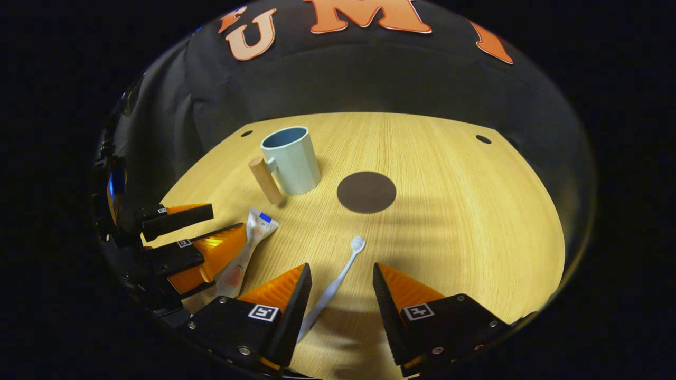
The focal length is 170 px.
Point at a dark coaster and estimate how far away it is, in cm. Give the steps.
Location: (366, 191)
Opposite edges: (336, 192), (396, 192)
Size in pixels = 396 − 336 = 60 px
Real size ≈ 8.5 cm
Depth = focal length × real size ÷ size in pixels = 170 × 8.5 ÷ 60 = 24.1 cm
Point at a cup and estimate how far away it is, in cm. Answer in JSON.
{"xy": [290, 158], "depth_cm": 20.3}
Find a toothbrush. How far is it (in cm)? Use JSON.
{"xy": [332, 287], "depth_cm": 14.4}
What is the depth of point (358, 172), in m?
0.27
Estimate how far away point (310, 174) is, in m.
0.24
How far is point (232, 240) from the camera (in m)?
0.15
